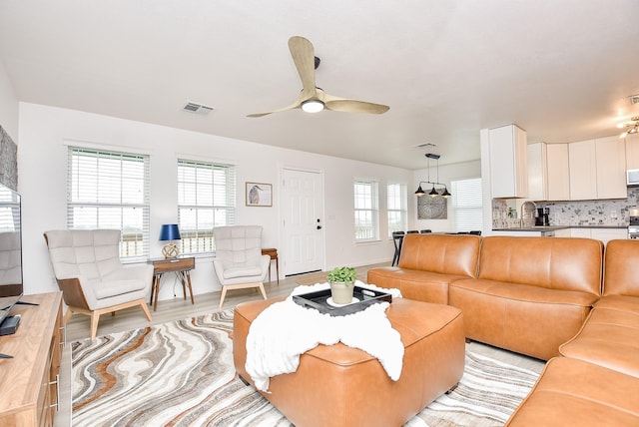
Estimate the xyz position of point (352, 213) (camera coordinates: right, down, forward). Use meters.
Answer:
(0.73, -0.01, 6.83)

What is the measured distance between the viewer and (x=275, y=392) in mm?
1630

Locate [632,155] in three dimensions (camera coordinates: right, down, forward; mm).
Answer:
(5089, -950, 5109)

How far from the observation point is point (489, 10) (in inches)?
77.9

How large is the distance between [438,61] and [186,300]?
399 cm

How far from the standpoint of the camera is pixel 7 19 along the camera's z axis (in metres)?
2.01

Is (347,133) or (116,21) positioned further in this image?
(347,133)

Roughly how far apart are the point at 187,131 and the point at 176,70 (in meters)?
1.90

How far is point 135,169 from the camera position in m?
4.14

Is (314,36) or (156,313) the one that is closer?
(314,36)

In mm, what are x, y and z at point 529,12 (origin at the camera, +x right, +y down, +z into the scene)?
(1345, -1288, 2012)

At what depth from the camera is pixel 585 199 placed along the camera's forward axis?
5562mm

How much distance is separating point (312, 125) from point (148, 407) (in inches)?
139

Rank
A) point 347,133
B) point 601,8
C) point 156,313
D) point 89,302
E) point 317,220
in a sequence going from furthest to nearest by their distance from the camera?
point 317,220, point 347,133, point 156,313, point 89,302, point 601,8

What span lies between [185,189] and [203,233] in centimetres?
71

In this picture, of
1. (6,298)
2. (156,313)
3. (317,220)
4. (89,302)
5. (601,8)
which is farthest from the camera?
(317,220)

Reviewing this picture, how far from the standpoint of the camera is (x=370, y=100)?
11.1 ft

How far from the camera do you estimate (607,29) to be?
2205 mm

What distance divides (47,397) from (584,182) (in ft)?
24.0

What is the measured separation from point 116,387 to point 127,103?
113 inches

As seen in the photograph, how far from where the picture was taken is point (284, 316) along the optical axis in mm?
1659

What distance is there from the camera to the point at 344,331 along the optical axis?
1.50m
